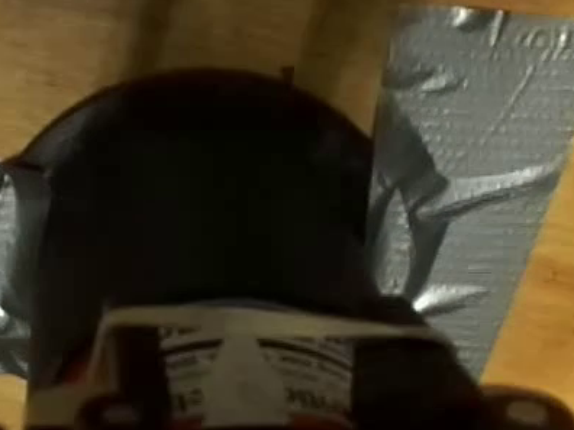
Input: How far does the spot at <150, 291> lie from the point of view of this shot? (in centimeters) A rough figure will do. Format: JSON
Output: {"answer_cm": 19}
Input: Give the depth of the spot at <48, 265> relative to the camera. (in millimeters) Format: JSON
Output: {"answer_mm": 230}
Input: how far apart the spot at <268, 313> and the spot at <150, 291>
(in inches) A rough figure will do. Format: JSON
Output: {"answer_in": 1}
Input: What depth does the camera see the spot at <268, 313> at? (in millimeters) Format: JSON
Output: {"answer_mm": 185}
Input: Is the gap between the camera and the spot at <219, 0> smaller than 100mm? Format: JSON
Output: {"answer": false}
